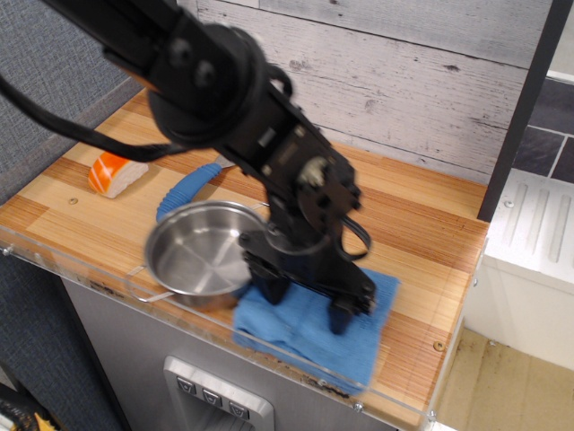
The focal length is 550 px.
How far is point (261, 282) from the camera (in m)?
0.390
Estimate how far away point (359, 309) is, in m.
0.362
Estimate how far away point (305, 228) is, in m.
0.304
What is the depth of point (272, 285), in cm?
40.0
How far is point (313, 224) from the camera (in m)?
0.290
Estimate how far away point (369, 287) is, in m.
0.348
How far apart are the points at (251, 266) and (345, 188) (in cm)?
11.0
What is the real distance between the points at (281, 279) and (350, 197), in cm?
13.6
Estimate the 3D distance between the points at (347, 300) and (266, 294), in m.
0.071
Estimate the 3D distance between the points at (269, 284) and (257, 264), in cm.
2.1
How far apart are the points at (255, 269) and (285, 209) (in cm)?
9.8
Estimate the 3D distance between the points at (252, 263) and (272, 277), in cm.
2.0
